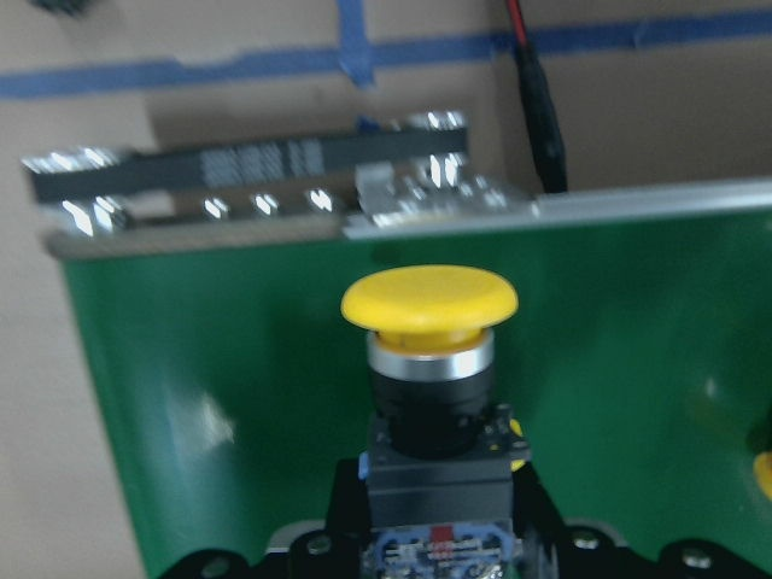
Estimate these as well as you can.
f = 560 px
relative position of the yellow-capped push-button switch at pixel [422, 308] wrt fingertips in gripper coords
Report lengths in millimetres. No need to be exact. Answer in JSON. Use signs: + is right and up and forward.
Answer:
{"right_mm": -5, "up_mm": 57, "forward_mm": -27}
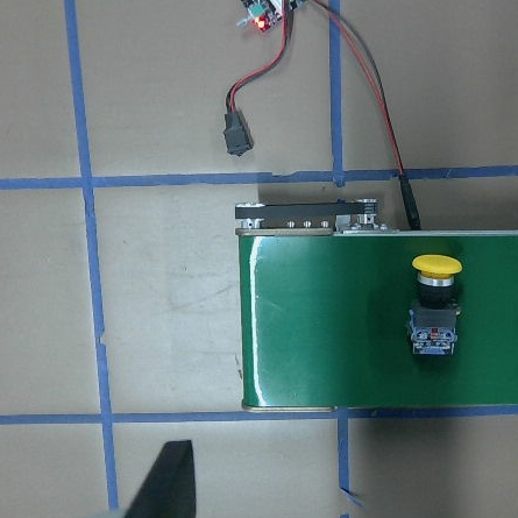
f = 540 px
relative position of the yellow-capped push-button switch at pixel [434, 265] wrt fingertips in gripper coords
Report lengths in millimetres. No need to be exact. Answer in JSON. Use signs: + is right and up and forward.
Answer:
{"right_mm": 88, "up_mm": 19, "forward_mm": 285}
